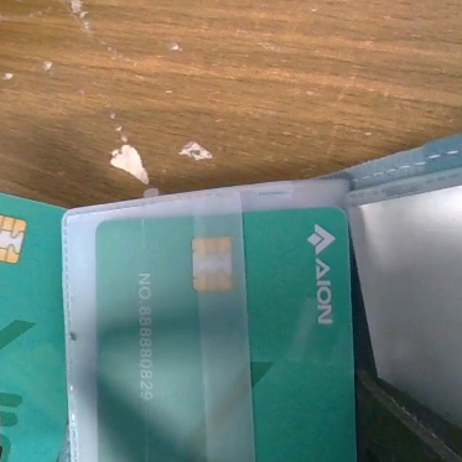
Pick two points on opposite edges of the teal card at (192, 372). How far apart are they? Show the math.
Physical size: about 5.4 cm
Edge pixels: (98, 374), (353, 371)
Size in pixels = sqrt((353 - 98)^2 + (374 - 371)^2) = 255 px
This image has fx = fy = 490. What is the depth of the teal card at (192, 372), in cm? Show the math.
Depth = focal length * physical size / size in pixels = 490 * 5.4 / 255 = 10.4 cm
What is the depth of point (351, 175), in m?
0.099
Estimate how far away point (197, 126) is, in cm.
12.4
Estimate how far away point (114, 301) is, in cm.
10.8
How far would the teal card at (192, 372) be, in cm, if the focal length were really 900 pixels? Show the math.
Depth = focal length * physical size / size in pixels = 900 * 5.4 / 255 = 19.1 cm
